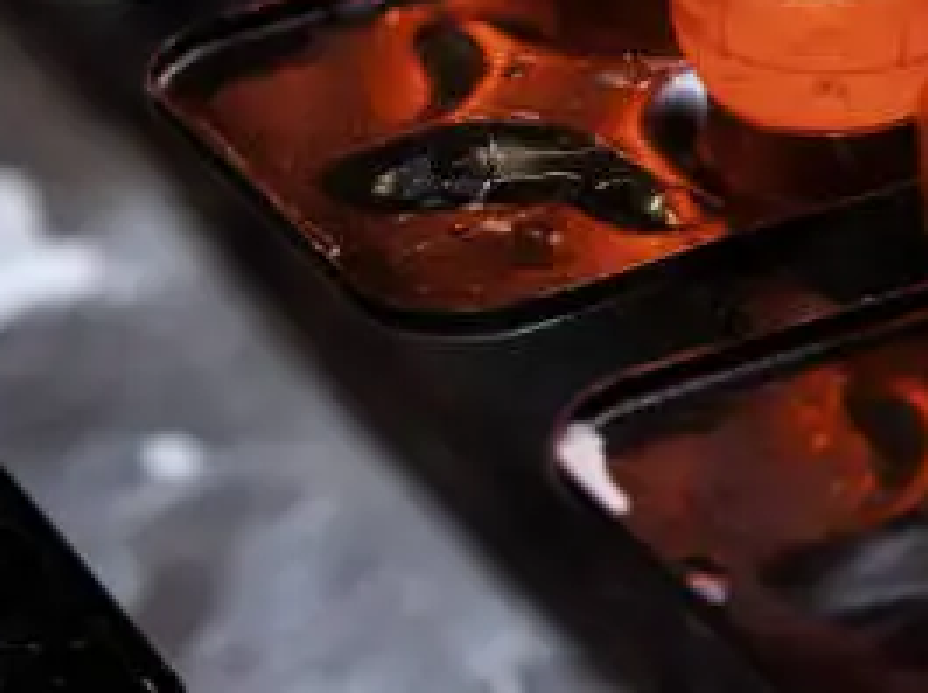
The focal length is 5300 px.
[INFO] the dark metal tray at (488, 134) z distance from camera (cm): 85
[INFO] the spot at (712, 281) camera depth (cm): 82
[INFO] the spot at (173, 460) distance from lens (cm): 81
